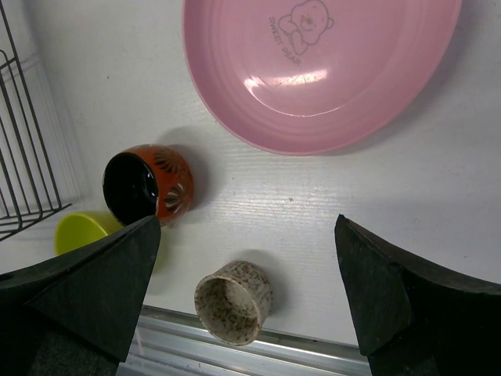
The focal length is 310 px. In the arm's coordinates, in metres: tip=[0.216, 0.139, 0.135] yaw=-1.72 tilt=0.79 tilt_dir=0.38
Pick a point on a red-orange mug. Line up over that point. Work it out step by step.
Red-orange mug: at (162, 179)
Going straight down, the gripper lands at: (320, 179)
Offset right in the image ≈ -0.123 m
Offset up in the image ≈ -0.001 m
Image right, in the arm's axes = (cos(yaw), sin(yaw)) = (cos(-1.72), sin(-1.72)) = (-0.149, -0.989)
Image up, in the arm's axes = (-sin(yaw), cos(yaw)) = (0.989, -0.149)
Move = offset right * image right + offset up * image up = -0.123 * (-0.149, -0.989) + (-0.001) * (0.989, -0.149) = (0.017, 0.122) m
New position = tip + move = (0.216, 0.139) + (0.017, 0.122) = (0.233, 0.261) m
Distance to move = sqrt(0.017^2 + 0.122^2) = 0.123 m
Lined up already (within 0.02 m)? 0.123 >= 0.02, so no
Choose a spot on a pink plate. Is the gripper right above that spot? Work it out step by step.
Pink plate: at (301, 77)
Going straight down, the gripper lands at: (320, 179)
Offset right in the image ≈ -0.016 m
Offset up in the image ≈ 0.081 m
Image right, in the arm's axes = (cos(yaw), sin(yaw)) = (cos(-1.72), sin(-1.72)) = (-0.149, -0.989)
Image up, in the arm's axes = (-sin(yaw), cos(yaw)) = (0.989, -0.149)
Move = offset right * image right + offset up * image up = -0.016 * (-0.149, -0.989) + 0.081 * (0.989, -0.149) = (0.082, 0.004) m
New position = tip + move = (0.216, 0.139) + (0.082, 0.004) = (0.298, 0.143) m
Distance to move = sqrt(0.082^2 + 0.004^2) = 0.082 m
Lined up (within 0.02 m)? 0.082 >= 0.02, so no
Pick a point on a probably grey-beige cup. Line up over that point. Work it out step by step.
Probably grey-beige cup: at (233, 298)
Going straight down, the gripper lands at: (320, 179)
Offset right in the image ≈ -0.084 m
Offset up in the image ≈ -0.132 m
Image right, in the arm's axes = (cos(yaw), sin(yaw)) = (cos(-1.72), sin(-1.72)) = (-0.149, -0.989)
Image up, in the arm's axes = (-sin(yaw), cos(yaw)) = (0.989, -0.149)
Move = offset right * image right + offset up * image up = -0.084 * (-0.149, -0.989) + (-0.132) * (0.989, -0.149) = (-0.118, 0.103) m
New position = tip + move = (0.216, 0.139) + (-0.118, 0.103) = (0.098, 0.242) m
Distance to move = sqrt((-0.118)^2 + 0.103^2) = 0.157 m
Lined up already (within 0.02 m)? 0.157 >= 0.02, so no
